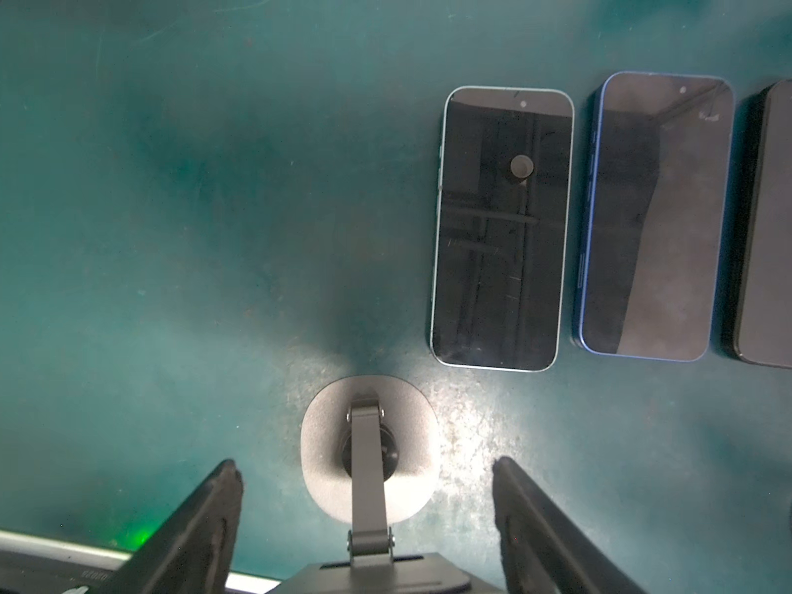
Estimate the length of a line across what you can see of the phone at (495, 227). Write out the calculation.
Actual size: about 7.2 cm
Edges: (437, 224), (565, 232)
Size in pixels = sqrt((565 - 437)^2 + (232 - 224)^2) = 128 px
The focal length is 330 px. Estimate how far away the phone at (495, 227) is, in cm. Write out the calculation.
Distance from the camera = focal length * actual size / size in pixels = 330 * 7.2 / 128 = 18.6 cm
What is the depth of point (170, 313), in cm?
20.2
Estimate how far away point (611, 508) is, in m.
0.192
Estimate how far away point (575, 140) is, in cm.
19.4
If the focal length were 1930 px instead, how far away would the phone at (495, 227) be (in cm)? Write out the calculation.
Distance from the camera = focal length * actual size / size in pixels = 1930 * 7.2 / 128 = 108.6 cm
